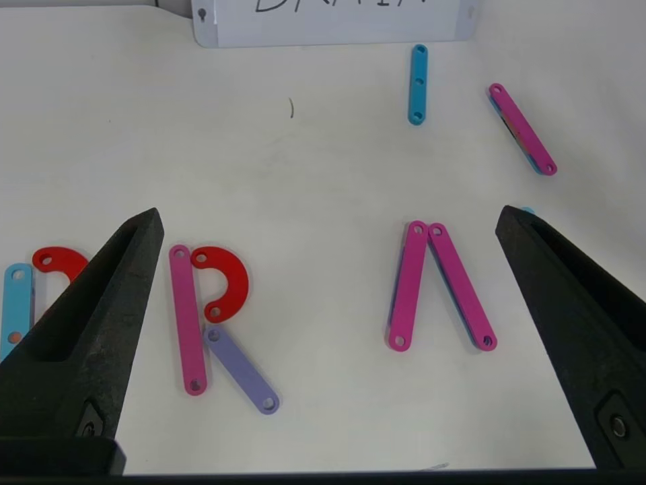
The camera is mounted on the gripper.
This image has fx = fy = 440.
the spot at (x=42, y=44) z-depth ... 45.2 centimeters
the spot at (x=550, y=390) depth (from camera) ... 41.2 centimeters
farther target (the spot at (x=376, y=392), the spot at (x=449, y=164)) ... The spot at (x=449, y=164)
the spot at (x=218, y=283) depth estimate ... 38.5 centimeters
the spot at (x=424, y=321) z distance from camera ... 41.4 centimeters
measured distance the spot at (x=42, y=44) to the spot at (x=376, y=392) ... 49.9 centimeters
